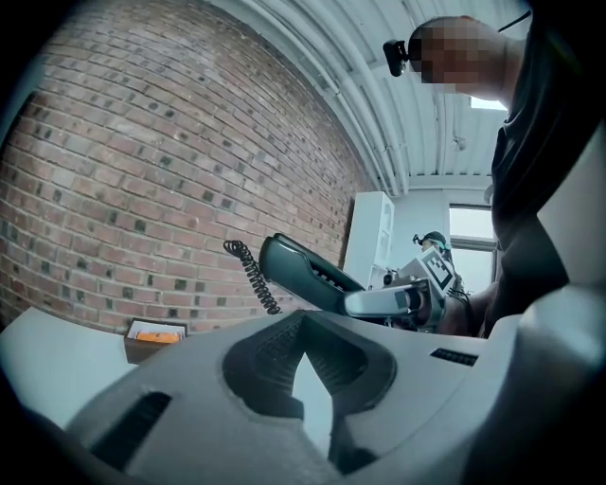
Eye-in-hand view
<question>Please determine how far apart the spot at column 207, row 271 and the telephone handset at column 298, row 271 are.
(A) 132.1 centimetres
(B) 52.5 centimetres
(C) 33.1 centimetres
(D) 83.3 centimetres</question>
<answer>(B)</answer>
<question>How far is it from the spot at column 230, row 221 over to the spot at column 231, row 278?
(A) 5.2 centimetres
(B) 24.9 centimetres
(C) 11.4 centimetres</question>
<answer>(B)</answer>
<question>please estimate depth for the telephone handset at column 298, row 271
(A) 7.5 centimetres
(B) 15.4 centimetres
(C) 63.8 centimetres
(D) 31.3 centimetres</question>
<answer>(B)</answer>
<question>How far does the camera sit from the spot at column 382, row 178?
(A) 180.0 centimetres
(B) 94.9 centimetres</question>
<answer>(A)</answer>
